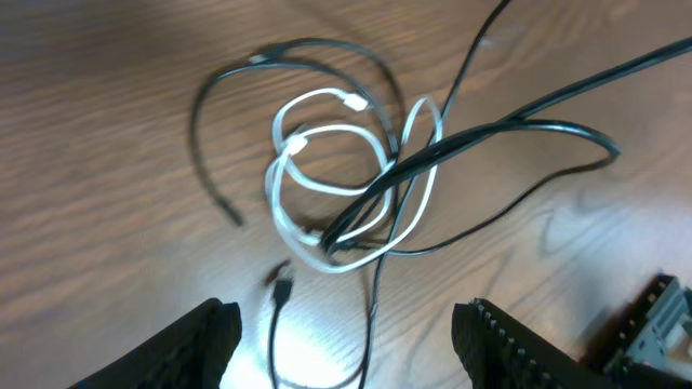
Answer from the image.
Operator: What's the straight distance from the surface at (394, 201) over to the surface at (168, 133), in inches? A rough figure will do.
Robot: 8 inches.
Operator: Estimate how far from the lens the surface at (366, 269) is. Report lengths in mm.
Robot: 326 millimeters.
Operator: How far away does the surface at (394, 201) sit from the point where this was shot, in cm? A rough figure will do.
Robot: 34 centimeters.
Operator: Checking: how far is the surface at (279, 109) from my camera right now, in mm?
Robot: 296 millimeters.
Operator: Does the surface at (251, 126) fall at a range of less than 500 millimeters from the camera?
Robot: Yep.
